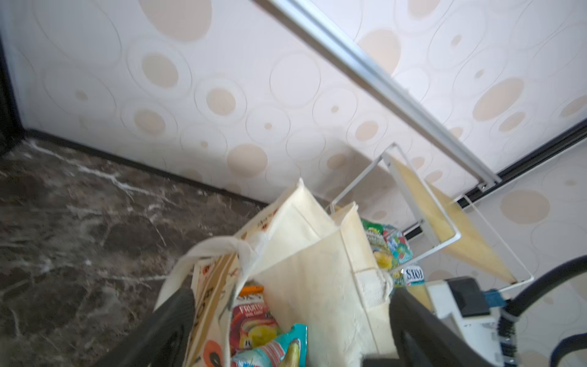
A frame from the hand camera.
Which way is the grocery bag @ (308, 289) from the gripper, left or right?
right
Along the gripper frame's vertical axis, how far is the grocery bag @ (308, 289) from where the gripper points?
17.5 cm down
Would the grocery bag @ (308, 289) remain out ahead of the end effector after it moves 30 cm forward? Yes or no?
No
